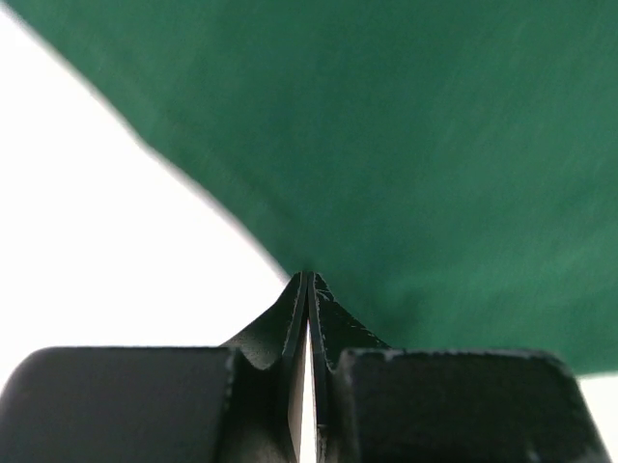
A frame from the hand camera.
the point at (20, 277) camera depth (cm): 20
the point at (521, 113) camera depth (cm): 11
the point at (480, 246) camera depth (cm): 13
